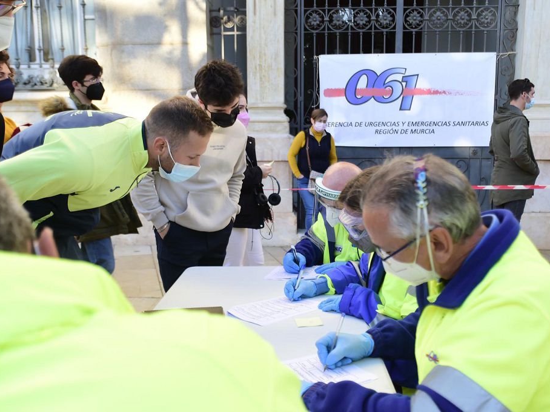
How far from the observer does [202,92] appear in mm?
2898

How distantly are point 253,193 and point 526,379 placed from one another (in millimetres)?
2732

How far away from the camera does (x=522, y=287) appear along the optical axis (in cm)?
117

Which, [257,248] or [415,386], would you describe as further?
[257,248]

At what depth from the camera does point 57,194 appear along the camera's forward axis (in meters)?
2.03

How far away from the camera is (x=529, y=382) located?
3.63 feet

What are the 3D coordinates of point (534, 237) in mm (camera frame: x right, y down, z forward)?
(2949, 358, 6131)

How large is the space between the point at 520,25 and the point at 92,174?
18.7 feet

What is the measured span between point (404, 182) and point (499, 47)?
225 inches

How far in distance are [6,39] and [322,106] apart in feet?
14.6

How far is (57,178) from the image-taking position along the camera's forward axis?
1860mm

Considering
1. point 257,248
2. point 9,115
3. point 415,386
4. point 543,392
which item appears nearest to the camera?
point 543,392

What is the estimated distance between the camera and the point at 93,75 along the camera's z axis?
337 centimetres

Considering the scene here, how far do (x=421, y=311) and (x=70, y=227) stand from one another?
142 centimetres

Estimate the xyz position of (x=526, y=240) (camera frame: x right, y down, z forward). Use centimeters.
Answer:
(63, 9, 135)

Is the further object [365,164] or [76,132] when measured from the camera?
[365,164]

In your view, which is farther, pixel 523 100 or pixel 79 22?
pixel 79 22

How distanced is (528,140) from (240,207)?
315 cm

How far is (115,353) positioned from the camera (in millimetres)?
585

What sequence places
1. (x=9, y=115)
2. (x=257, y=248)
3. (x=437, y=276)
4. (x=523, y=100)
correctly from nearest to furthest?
1. (x=437, y=276)
2. (x=257, y=248)
3. (x=523, y=100)
4. (x=9, y=115)

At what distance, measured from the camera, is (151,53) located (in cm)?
594

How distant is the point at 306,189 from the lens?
18.9 ft

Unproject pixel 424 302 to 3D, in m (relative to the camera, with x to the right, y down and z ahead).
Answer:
(0.43, 0.28, 1.55)
